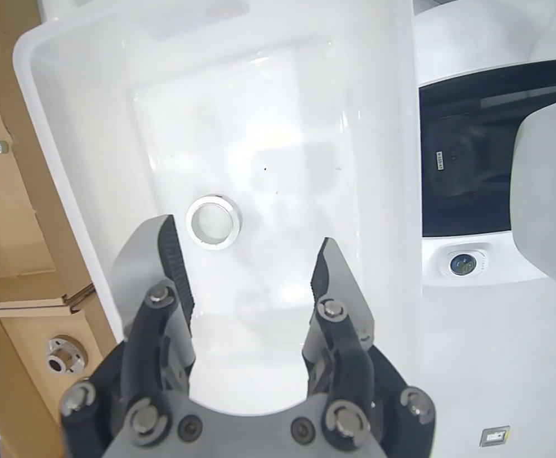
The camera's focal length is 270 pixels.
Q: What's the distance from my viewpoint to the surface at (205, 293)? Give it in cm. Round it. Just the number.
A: 26
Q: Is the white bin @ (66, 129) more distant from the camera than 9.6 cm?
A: Yes.
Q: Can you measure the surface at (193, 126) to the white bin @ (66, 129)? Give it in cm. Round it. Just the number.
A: 12
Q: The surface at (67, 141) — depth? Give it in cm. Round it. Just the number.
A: 22
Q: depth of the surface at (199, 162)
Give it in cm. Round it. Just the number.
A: 23
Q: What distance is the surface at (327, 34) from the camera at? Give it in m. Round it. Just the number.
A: 0.20
